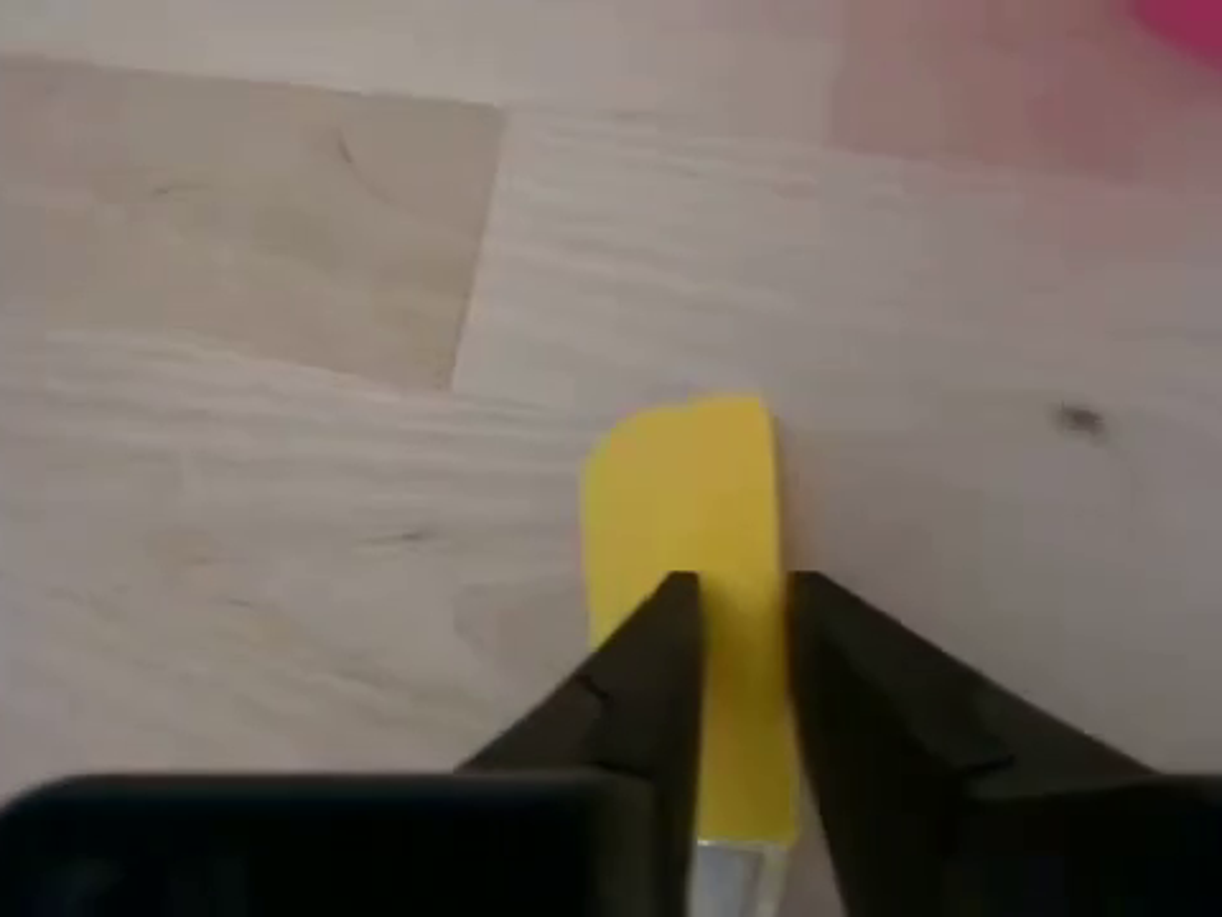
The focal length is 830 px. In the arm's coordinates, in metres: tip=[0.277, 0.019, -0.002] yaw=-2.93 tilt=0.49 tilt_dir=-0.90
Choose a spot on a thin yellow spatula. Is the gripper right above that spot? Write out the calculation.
Thin yellow spatula: pixel (683, 513)
Going straight down, the gripper lands at: (740, 603)
Gap right in the picture ≈ -0.008 m
Gap up in the picture ≈ 0.012 m
Picture right, in the arm's axes = (cos(yaw), sin(yaw)) = (cos(-2.93), sin(-2.93)) = (-0.978, -0.210)
Picture up, in the arm's axes = (-sin(yaw), cos(yaw)) = (0.210, -0.978)
Move = gap right × picture right + gap up × picture up = -0.008 × (-0.978, -0.210) + 0.012 × (0.210, -0.978) = (0.010, -0.010) m
New position = tip + move = (0.277, 0.019) + (0.010, -0.010) = (0.287, 0.009) m
Length of the move = √(0.010² + (-0.010)²) = 0.014 m
Lined up (within 0.02 m)? 0.014 < 0.02, so yes
